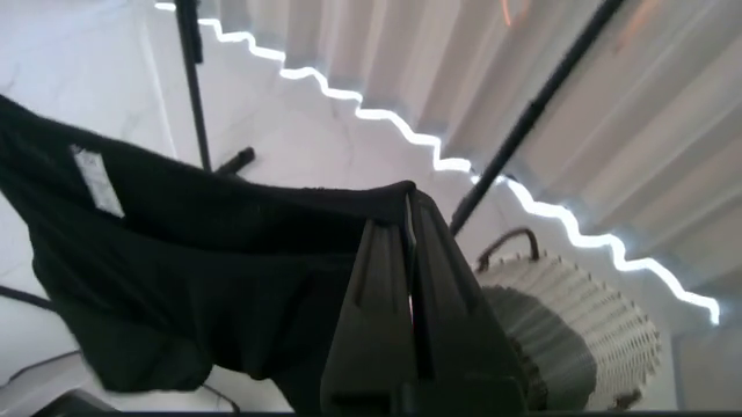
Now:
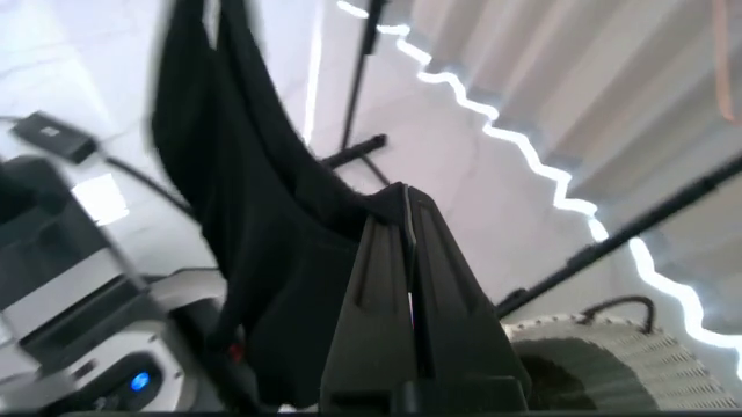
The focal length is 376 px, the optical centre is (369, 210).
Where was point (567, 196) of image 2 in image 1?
[441, 157]
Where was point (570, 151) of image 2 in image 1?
[434, 115]
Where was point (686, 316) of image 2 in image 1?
[568, 230]
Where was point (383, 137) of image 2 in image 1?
[250, 150]
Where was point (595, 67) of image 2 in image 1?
[430, 33]
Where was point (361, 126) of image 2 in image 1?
[222, 147]
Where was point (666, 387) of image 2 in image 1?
[564, 302]
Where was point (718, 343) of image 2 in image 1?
[595, 244]
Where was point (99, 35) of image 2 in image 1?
out of view
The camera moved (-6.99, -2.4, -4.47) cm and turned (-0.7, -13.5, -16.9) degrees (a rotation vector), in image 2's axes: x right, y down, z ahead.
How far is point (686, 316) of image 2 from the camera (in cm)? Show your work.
Same point in image 1: (568, 230)
Lens distortion: small
Without the rotation = (568, 230) rotated by (0.7, 13.5, 16.9) degrees = (681, 310)
Parallax in y = 310 - 316 = -6 px, too small to triangulate
Estimated depth ≈ 123.5 cm
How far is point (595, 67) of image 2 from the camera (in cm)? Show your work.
Same point in image 1: (430, 33)
Lens distortion: small
Without the rotation = (430, 33) rotated by (0.7, 13.5, 16.9) degrees = (582, 53)
Parallax in y = 53 - 67 = -14 px
Pixels from centre = 53 - 210 = -157 px
Depth = (focal length · move down - pixels from centre · move ahead) / parallax = (376 · (-2.4) - (-157) · (-4.47)) / (-14) = (-902.4 - 701.79) / (-14) = -1604.19 / (-14) = 114.6 cm
